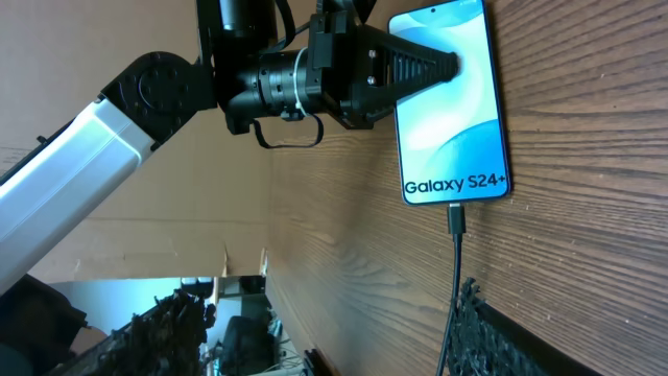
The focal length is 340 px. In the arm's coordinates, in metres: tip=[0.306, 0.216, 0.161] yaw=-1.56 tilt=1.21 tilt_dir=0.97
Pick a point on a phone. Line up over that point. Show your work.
Phone: at (453, 157)
Going straight down, the gripper lands at: (650, 280)
Gap right in the picture ≈ -0.095 m
Gap up in the picture ≈ 0.079 m
Picture right, in the arm's axes = (cos(yaw), sin(yaw)) = (cos(-1.56), sin(-1.56)) = (0.011, -1.000)
Picture up, in the arm's axes = (-sin(yaw), cos(yaw)) = (1.000, 0.011)
Move = gap right · picture right + gap up · picture up = -0.095 · (0.011, -1.000) + 0.079 · (1.000, 0.011) = (0.078, 0.096) m
New position = tip + move = (0.306, 0.216) + (0.078, 0.096) = (0.384, 0.312) m
Length of the move = √(0.078² + 0.096²) = 0.124 m
Lined up before the move (within 0.02 m)? 0.124 ≥ 0.02, so no
